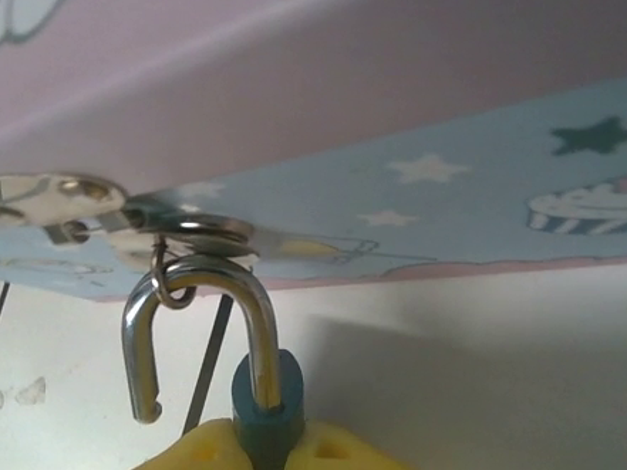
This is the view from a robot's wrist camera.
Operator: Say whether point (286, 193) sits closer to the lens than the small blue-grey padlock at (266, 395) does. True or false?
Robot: True
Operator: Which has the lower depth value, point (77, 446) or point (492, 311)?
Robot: Point (492, 311)
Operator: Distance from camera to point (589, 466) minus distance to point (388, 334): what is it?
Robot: -0.021 m
